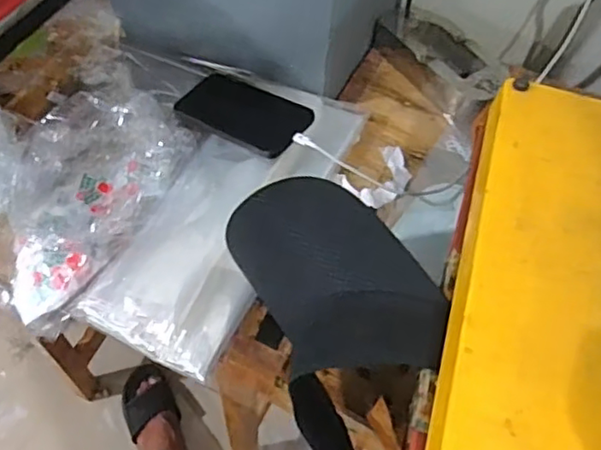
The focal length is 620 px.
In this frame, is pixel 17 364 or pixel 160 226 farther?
pixel 17 364

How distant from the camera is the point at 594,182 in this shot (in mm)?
489

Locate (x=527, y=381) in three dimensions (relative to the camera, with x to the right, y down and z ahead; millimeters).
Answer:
(133, 93, 388)

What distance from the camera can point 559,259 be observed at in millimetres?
441

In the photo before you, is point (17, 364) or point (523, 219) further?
point (17, 364)

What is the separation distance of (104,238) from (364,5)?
0.42m

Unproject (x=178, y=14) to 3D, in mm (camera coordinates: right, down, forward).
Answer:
(-151, -260, 740)

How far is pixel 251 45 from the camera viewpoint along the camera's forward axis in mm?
721

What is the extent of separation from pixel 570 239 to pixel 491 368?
12.4 centimetres

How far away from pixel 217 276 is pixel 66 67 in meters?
0.39

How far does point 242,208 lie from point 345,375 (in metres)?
0.18

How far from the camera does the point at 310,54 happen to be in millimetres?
683

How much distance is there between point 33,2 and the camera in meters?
0.72

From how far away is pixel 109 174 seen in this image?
0.68 m

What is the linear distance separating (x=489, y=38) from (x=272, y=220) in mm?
468

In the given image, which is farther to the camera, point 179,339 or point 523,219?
point 179,339

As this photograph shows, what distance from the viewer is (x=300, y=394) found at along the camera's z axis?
18.61 inches

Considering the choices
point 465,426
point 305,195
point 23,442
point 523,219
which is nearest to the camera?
point 465,426

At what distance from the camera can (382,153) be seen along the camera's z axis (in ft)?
2.35

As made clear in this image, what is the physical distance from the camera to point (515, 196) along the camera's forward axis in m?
0.47

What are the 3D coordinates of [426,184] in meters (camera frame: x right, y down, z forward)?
(0.137, -0.046, 0.701)

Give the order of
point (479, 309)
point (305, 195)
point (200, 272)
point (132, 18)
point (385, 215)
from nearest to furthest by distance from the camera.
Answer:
point (479, 309) < point (305, 195) < point (200, 272) < point (385, 215) < point (132, 18)

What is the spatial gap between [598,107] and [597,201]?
10.8cm
